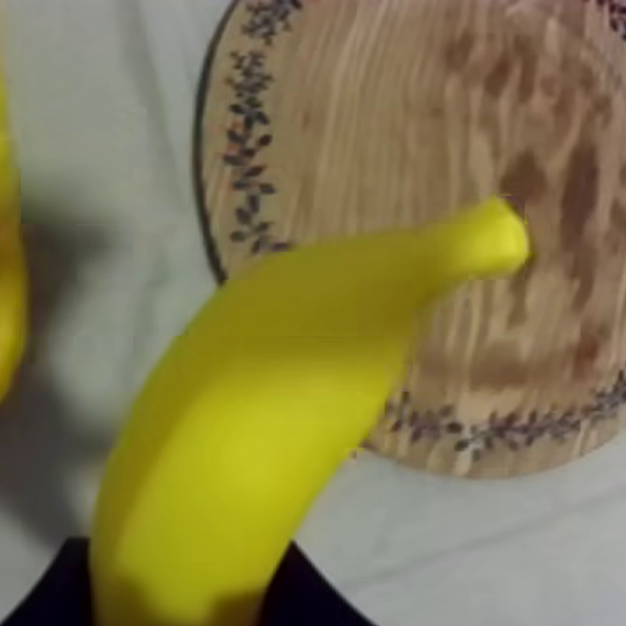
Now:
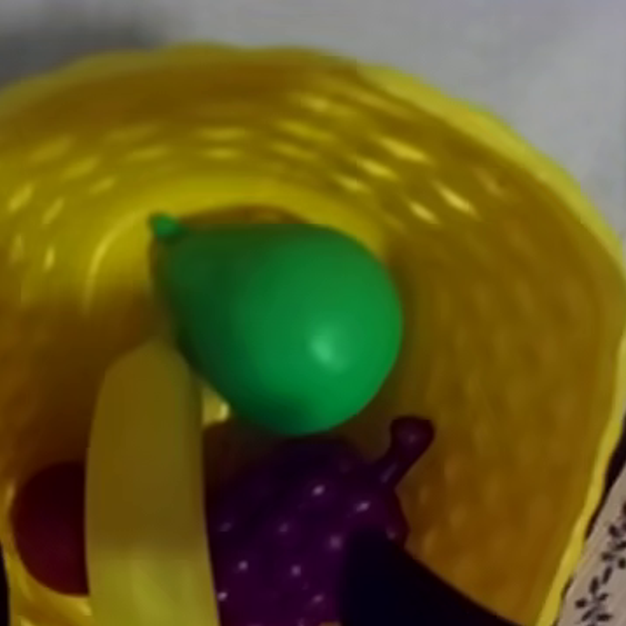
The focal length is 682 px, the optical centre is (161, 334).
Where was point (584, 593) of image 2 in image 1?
[238, 224]
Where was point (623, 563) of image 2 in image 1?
[270, 188]
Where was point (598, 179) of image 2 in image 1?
out of view
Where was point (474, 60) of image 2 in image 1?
out of view
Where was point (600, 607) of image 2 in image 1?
[271, 236]
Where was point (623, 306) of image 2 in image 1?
out of view
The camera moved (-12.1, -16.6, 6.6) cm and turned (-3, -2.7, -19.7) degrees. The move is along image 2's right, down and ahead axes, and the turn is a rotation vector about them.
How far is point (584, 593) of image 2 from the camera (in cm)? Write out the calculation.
Match in image 1: (238, 224)
Lens distortion: too large to triangulate
Estimated depth ~ 24.4 cm
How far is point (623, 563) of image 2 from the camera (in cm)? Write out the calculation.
Match in image 1: (270, 188)
Lens distortion: too large to triangulate
Estimated depth ~ 24.4 cm
